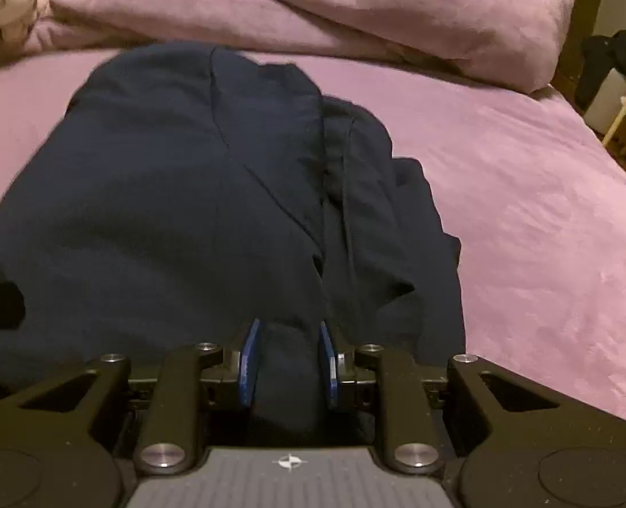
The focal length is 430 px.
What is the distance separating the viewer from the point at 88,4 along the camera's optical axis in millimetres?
610

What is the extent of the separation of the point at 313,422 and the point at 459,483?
79 mm

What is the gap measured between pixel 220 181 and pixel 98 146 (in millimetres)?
86

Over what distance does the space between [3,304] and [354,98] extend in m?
0.499

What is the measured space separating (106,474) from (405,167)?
1.079 ft

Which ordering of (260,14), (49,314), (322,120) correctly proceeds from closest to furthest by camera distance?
(49,314), (322,120), (260,14)

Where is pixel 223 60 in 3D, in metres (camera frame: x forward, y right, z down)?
(0.288, -0.065, -0.143)

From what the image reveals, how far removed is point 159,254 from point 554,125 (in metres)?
0.605

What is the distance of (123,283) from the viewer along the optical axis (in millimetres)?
146

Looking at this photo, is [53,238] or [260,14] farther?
[260,14]

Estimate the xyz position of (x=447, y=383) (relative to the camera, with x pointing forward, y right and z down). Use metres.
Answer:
(0.089, 0.030, 0.029)

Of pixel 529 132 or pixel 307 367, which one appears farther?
pixel 529 132

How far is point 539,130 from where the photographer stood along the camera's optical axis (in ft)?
1.725

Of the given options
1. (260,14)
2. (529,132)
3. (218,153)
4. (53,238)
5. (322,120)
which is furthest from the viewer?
(260,14)

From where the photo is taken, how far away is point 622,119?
1497 millimetres

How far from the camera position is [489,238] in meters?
0.341

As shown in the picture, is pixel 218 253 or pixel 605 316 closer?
pixel 218 253

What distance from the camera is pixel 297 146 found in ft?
0.787

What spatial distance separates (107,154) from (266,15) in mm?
536

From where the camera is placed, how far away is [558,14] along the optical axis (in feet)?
1.843

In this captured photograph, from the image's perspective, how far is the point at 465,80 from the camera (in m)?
0.634

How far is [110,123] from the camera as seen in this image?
236 millimetres

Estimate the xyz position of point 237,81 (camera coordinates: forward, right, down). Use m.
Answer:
(0.273, -0.051, -0.118)
